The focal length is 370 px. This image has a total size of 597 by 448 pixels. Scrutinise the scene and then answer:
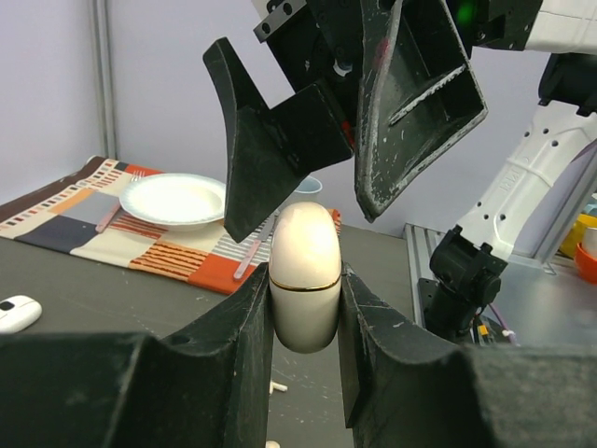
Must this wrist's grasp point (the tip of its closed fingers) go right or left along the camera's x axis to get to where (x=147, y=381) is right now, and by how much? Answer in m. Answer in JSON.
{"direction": "left", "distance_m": 0.018}

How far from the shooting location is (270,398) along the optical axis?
1.313 feet

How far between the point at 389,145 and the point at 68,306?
480 millimetres

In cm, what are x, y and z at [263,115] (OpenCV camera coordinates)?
(-2.5, -6.8, 22.7)

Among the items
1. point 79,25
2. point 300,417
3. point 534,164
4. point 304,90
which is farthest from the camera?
point 79,25

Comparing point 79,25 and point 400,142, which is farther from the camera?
point 79,25

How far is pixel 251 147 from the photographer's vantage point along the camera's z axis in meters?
0.216

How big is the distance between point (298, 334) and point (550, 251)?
0.854 meters

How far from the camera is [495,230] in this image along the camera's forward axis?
1.489 feet

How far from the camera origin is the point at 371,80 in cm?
13.5

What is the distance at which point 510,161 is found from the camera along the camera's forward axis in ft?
1.492

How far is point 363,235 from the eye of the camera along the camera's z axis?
754 millimetres

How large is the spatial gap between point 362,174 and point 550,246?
32.38 inches

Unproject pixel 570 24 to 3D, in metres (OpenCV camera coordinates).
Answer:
(0.231, -0.173, 0.312)

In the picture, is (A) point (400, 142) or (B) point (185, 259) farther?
(B) point (185, 259)

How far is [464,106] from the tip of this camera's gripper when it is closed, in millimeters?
102

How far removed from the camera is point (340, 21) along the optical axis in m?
0.179

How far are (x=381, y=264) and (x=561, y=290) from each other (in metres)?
0.364

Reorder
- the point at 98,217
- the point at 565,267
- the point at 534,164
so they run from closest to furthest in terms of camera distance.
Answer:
the point at 534,164, the point at 98,217, the point at 565,267

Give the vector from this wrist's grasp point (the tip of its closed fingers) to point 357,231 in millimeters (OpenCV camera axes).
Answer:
(113, -4, 617)

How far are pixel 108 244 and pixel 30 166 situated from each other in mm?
271

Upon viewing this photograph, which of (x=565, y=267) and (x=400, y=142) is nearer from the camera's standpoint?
(x=400, y=142)

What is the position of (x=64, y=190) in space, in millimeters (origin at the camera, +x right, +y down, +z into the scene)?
(-458, -65, 693)

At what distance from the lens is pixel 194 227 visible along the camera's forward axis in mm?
640

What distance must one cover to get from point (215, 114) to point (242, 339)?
787mm

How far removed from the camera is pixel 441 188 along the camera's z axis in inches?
30.91

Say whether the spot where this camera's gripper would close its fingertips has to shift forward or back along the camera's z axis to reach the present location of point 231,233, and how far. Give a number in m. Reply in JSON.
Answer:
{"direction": "forward", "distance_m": 0.048}
